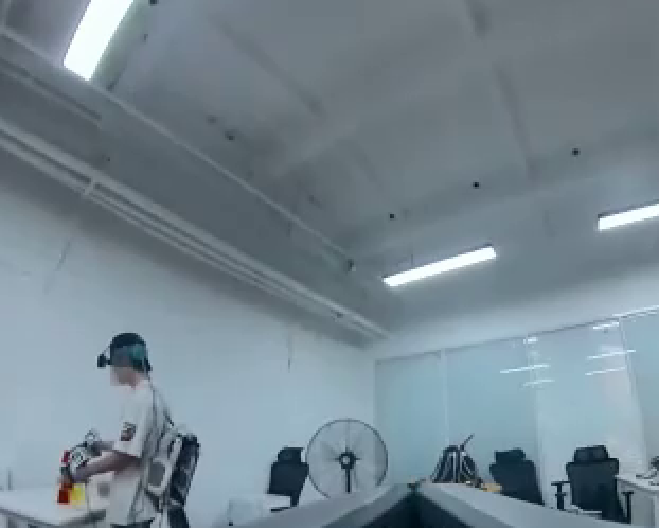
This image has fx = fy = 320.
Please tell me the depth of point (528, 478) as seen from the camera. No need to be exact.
approximately 2.3 metres
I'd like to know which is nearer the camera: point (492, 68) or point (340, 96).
point (492, 68)
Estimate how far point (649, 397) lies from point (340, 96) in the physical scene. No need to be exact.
approximately 4.3 metres
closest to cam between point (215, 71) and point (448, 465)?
point (448, 465)
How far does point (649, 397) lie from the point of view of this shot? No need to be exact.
approximately 2.0 metres
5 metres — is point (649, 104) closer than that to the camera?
yes
